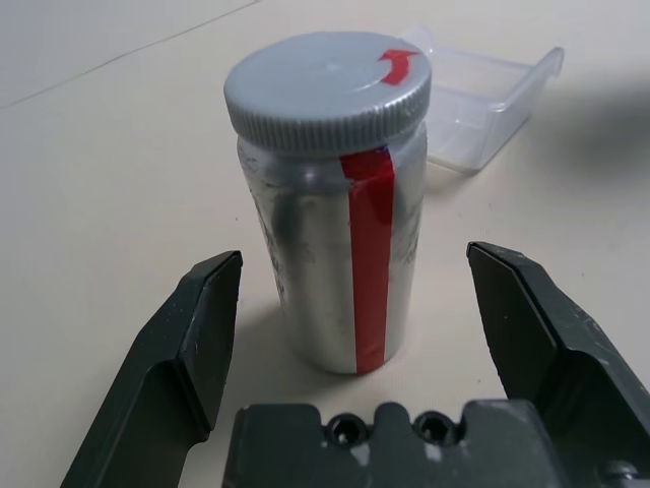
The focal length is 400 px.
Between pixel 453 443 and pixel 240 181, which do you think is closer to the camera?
pixel 453 443

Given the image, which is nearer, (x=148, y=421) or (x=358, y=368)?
(x=148, y=421)

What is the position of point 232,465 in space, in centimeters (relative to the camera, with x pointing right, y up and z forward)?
(-1.3, -3.1, 5.7)

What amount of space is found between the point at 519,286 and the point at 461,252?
0.421 ft

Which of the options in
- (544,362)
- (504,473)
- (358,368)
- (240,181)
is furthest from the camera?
(240,181)

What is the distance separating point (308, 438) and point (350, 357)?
100mm

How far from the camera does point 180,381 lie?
80 millimetres

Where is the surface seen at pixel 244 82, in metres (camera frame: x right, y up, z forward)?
(-0.019, 0.038, 0.093)

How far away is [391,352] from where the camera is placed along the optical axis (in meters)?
0.171

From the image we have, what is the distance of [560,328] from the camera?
0.261ft

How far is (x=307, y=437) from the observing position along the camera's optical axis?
5.9 centimetres

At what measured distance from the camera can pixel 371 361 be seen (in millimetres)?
164

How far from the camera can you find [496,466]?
2.11 inches

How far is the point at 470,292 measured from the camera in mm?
200

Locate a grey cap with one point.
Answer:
[325,86]

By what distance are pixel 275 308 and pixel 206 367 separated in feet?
0.345

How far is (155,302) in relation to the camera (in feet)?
0.655

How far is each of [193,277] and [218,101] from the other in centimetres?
28.4
